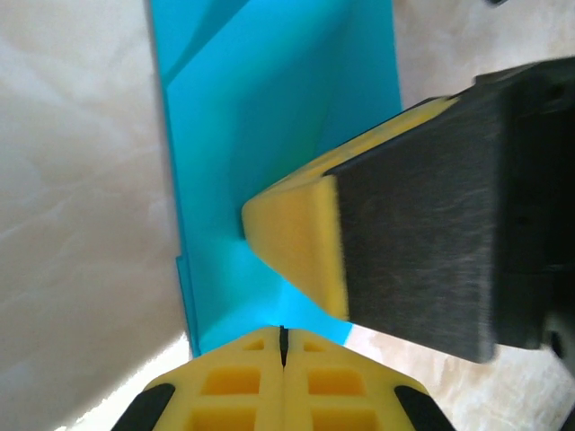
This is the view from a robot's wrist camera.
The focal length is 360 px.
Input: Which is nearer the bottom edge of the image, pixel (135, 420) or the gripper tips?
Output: pixel (135, 420)
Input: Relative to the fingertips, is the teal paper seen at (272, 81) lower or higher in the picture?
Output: higher
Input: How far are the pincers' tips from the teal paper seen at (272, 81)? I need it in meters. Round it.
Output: 0.08 meters
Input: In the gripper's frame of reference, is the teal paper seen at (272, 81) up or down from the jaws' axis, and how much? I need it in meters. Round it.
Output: 0.06 meters up
